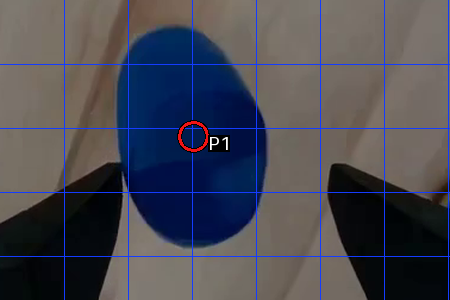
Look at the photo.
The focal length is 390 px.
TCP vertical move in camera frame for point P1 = Up
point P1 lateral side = Left
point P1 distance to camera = 4 inches
